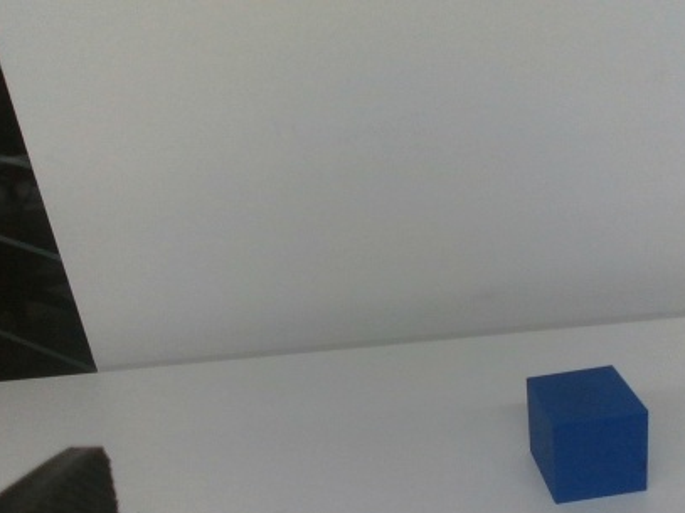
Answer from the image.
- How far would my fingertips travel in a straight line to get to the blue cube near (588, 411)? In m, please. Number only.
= 0.294
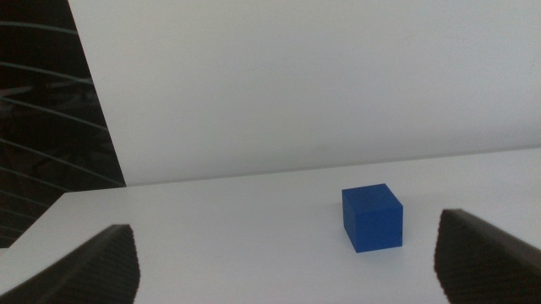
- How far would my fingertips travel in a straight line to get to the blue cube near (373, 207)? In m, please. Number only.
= 0.293
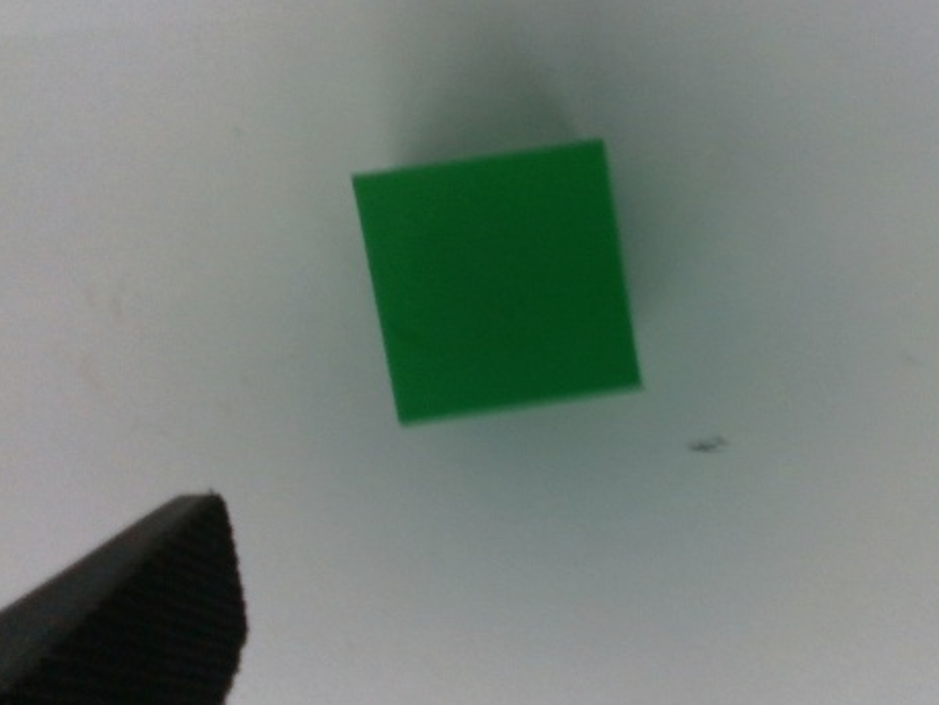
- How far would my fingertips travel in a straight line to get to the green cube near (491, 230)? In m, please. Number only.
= 0.079
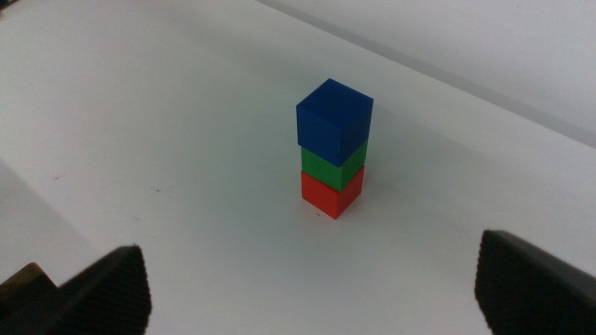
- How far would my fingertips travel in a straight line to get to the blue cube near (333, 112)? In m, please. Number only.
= 0.253
